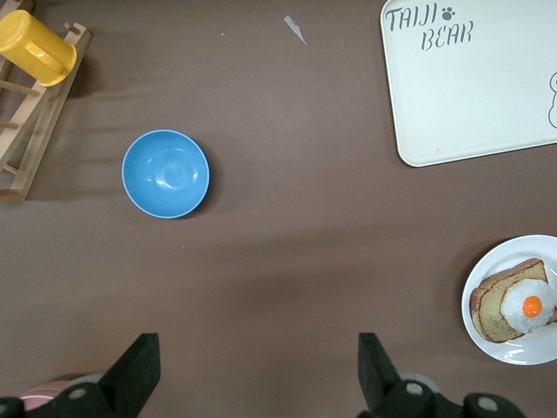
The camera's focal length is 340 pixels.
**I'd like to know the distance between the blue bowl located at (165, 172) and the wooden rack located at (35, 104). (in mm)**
211

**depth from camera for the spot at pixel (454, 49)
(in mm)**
524

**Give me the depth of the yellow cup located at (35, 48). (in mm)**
449

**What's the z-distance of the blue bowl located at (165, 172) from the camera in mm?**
551

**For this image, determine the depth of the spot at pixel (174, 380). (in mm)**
602

